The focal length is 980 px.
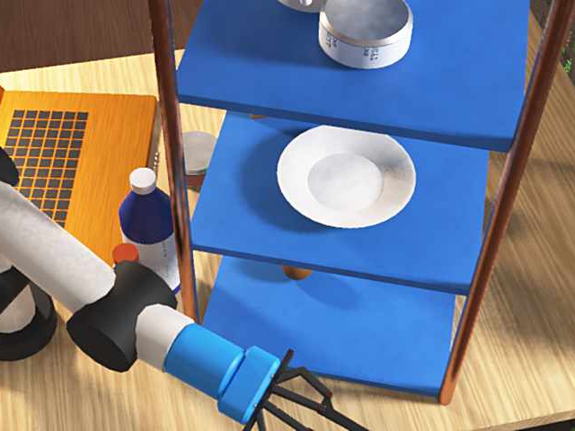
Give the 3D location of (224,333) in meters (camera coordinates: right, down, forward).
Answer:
(-0.080, 0.149, 1.241)

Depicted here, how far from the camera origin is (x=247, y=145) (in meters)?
1.14

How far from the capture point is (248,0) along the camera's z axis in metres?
0.96

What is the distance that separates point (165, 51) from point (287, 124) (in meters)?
0.35

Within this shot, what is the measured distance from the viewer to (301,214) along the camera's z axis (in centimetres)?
107.8

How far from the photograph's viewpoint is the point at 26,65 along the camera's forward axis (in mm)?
2768

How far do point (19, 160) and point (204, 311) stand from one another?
370mm

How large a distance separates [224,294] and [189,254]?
231 millimetres

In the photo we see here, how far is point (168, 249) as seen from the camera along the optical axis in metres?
1.21

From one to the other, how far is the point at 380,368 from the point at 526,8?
18.95 inches

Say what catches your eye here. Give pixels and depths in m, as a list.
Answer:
- plate [346,176]: 1.108 m
- can [365,31]: 0.880 m
- bottle [150,226]: 1.166 m

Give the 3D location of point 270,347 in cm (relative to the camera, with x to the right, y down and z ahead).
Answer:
(-2.1, 16.5, 123.0)

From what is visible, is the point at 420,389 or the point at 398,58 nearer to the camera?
the point at 398,58

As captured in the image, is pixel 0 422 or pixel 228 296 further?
pixel 228 296

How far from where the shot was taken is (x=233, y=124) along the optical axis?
3.808 feet

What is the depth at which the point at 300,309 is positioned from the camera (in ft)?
4.15

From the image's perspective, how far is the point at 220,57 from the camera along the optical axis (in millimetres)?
906

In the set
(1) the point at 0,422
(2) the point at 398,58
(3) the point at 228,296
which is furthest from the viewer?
(3) the point at 228,296
